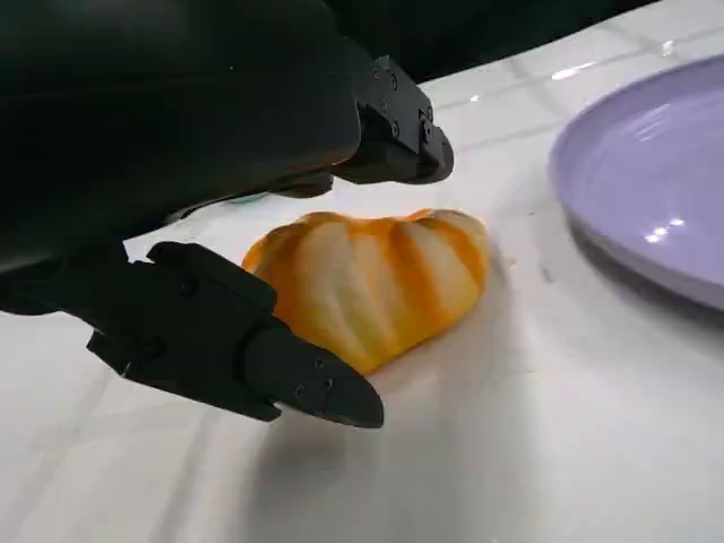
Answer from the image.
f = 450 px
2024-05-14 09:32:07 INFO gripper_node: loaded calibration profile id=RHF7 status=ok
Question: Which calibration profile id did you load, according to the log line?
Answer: The calibration profile id I loaded is RHF7.

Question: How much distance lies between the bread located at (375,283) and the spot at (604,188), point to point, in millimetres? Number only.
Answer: 127

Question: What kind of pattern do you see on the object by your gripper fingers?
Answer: Orange and cream stripes

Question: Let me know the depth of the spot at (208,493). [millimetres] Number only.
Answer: 143

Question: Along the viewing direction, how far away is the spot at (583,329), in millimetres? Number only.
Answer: 151

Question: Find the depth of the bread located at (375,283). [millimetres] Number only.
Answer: 150

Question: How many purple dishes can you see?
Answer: Just one

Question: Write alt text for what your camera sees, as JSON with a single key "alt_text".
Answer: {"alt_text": "A black robot gripper reaches toward a bread-like object on a white surface, with a purple dish at the right."}

